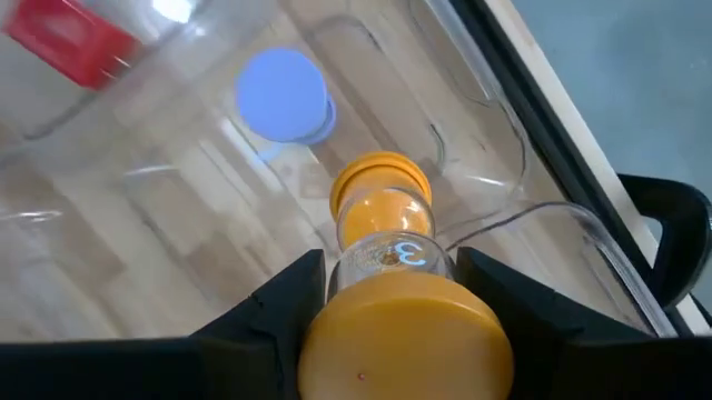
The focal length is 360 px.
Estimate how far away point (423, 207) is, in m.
0.12
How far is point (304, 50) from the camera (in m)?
0.27
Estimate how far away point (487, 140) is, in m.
0.28
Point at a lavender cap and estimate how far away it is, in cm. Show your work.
Pixel: (282, 95)
Opposite edges: (236, 96), (330, 96)
Span in pixels = 330 - 236 = 94 px
Actual span ~ 4.5 cm
Distance = focal length * actual span / span in pixels = 360 * 4.5 / 94 = 17.2 cm
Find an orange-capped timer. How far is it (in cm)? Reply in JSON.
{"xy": [383, 206], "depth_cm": 12.3}
